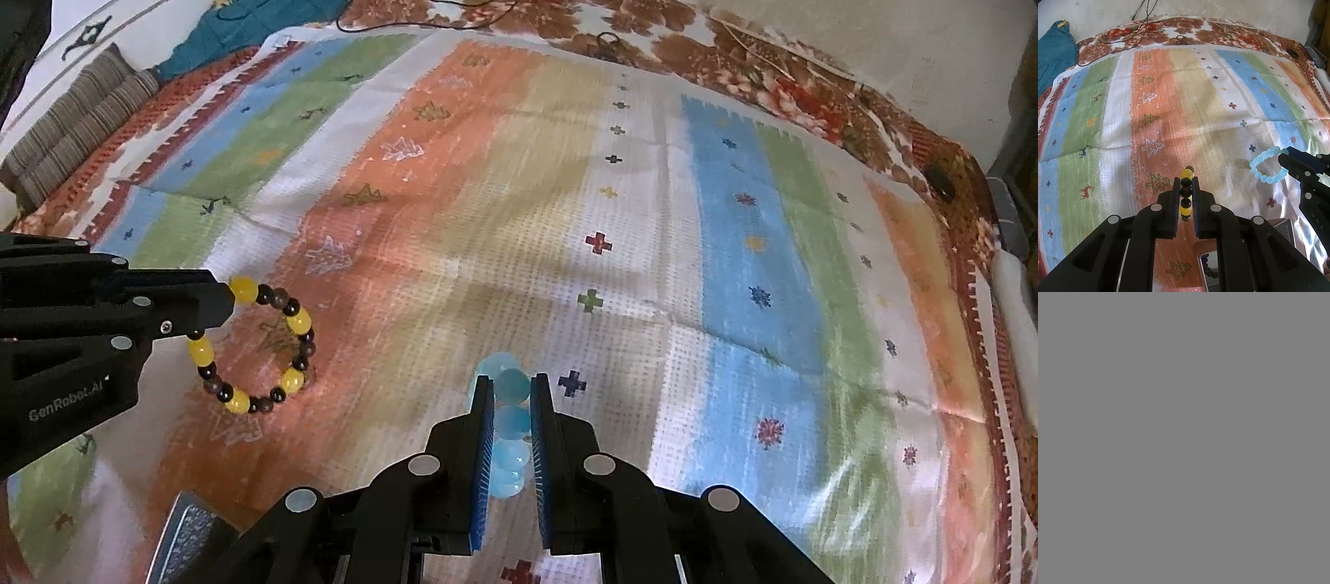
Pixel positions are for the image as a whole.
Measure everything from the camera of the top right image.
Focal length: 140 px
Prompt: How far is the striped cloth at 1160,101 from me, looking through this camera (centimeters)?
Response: 30.3

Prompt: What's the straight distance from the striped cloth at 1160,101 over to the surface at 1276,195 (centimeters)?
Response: 31.8

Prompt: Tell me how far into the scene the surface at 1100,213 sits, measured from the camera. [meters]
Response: 0.183

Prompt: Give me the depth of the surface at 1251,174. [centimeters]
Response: 23.3

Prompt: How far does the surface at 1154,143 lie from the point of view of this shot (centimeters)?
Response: 25.5

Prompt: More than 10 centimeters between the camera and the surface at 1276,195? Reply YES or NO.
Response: YES

